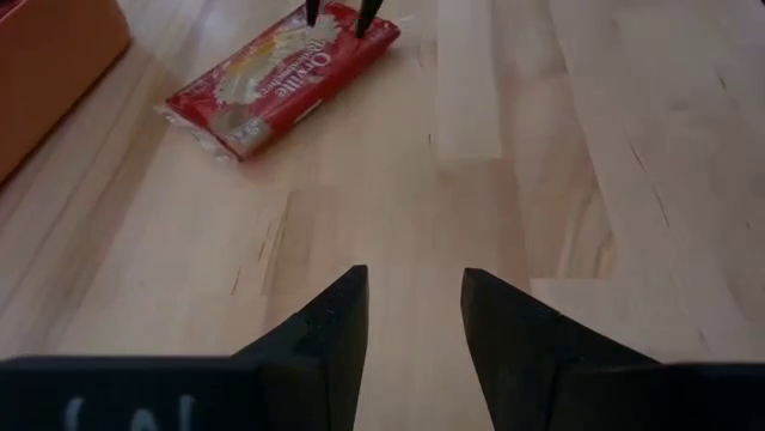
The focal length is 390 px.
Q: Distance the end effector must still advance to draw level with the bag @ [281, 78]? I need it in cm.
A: Something like 20.5 cm.
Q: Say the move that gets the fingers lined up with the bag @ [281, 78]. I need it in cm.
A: That's 8.7 cm left and 5.6 cm up.
